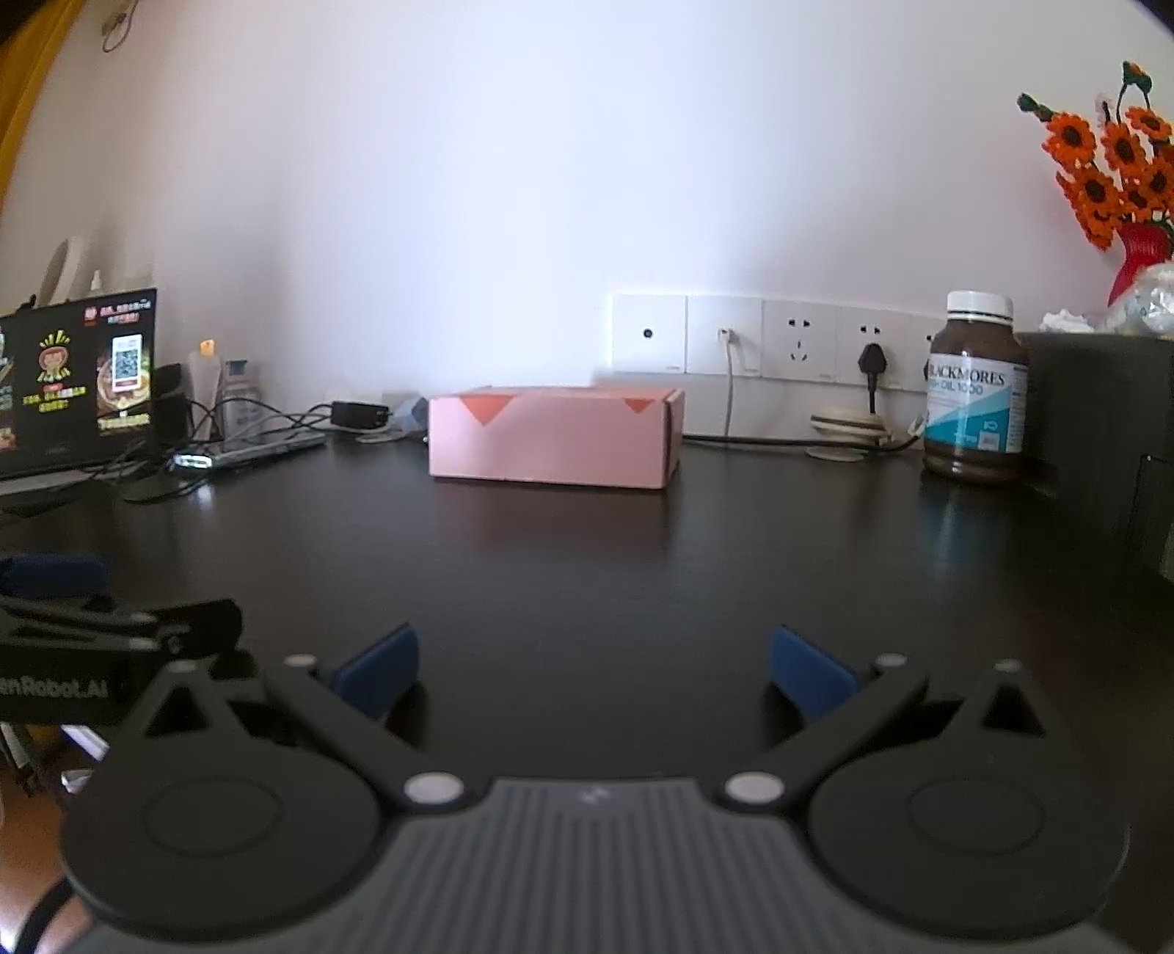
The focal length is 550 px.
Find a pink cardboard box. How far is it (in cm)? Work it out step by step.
Location: (548, 435)
Endpoints: (554, 483), (557, 388)
Apparent size = √((557 − 554)² + (483 − 388)²) = 95 px
True size ≈ 6.2 cm
Distance from the camera = focal length × true size ÷ apparent size = 550 × 6.2 ÷ 95 = 35.9 cm
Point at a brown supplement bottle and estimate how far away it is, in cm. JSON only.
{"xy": [976, 389], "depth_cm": 35.8}
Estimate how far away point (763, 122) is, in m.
0.499
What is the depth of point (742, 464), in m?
0.435
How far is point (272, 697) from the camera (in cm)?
7.4
